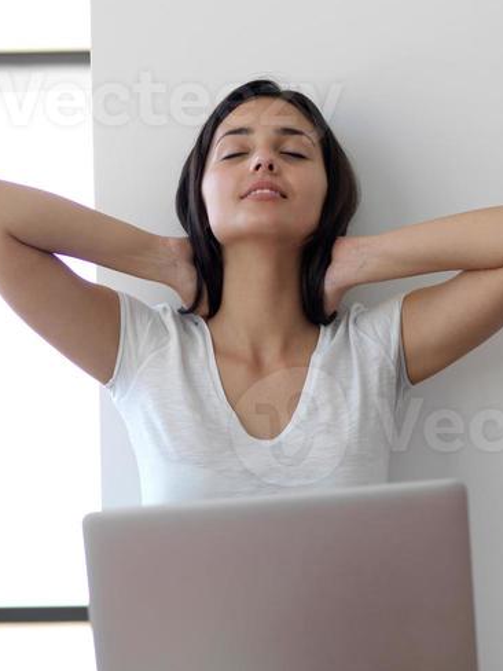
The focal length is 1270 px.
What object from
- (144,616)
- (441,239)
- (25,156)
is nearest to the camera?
(144,616)

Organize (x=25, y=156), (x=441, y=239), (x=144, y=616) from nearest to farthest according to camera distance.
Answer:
(x=144, y=616)
(x=441, y=239)
(x=25, y=156)

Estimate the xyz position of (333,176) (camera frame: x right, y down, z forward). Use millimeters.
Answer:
(122, -235, 1927)

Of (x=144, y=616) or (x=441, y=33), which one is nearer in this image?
(x=144, y=616)

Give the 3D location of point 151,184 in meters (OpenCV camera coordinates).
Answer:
(-0.16, -0.23, 2.02)

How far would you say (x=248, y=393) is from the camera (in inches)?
73.0

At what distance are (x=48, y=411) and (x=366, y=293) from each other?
4.09 m

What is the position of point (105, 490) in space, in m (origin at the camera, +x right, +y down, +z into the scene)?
(-0.23, 0.24, 1.98)

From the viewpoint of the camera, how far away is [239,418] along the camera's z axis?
6.00 feet

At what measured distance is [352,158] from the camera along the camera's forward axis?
79.2 inches

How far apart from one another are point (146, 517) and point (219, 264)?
688mm

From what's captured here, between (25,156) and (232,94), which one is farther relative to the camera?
(25,156)

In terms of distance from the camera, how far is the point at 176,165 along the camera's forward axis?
201cm

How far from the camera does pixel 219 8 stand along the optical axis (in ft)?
6.61

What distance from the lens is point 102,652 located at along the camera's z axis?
4.41ft

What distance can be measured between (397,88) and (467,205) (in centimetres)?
21

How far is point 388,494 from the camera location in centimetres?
128

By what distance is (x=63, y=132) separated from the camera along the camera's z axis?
596 centimetres

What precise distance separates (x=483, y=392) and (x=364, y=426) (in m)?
0.24

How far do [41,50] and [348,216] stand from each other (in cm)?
468

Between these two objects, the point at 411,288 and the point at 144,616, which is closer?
the point at 144,616

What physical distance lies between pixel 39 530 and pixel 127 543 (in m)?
4.78

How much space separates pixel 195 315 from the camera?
1.93m
